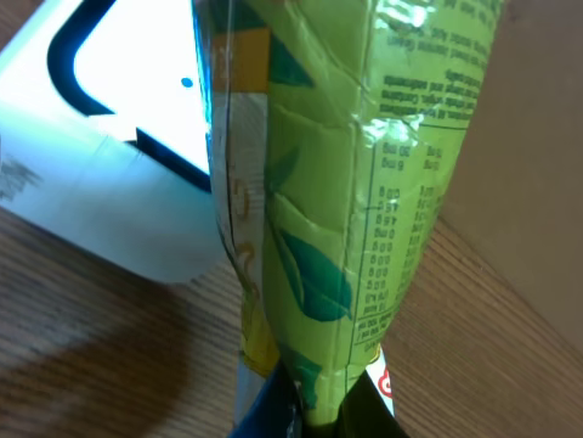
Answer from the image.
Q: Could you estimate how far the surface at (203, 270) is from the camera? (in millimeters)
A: 164 millimeters.
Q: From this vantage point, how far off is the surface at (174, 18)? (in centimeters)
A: 13.6 centimeters.
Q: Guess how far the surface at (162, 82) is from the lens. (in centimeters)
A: 13.3 centimeters.
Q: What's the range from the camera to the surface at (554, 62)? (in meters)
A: 0.205 meters.
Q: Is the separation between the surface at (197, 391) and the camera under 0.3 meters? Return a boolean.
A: True
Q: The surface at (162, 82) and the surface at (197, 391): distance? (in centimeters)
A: 13.4 centimeters.
